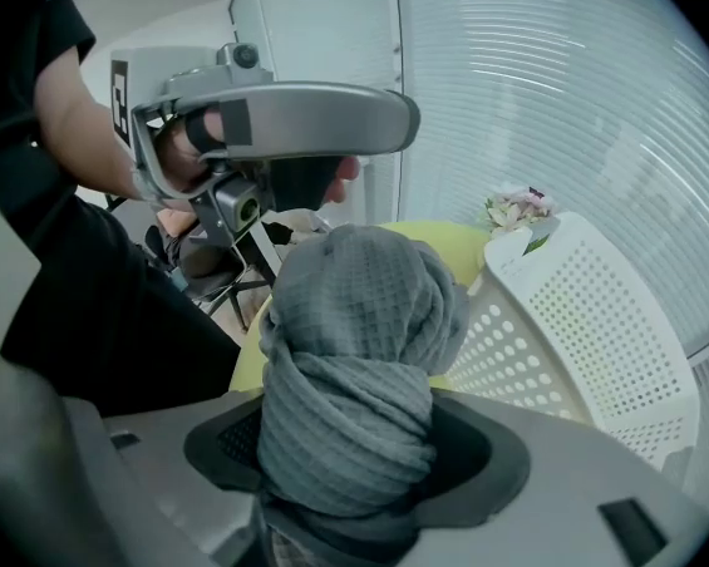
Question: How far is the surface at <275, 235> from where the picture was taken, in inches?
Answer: Roughly 35.4 inches from the viewpoint.

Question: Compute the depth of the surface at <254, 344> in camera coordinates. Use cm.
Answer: Depth: 33.4 centimetres.

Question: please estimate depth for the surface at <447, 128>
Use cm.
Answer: The depth is 45.0 centimetres.

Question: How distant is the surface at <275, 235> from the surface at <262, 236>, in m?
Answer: Around 0.245 metres.

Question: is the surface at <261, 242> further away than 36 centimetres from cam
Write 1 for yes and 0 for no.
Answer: 1

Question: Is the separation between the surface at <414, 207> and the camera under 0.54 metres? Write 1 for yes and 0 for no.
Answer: 0

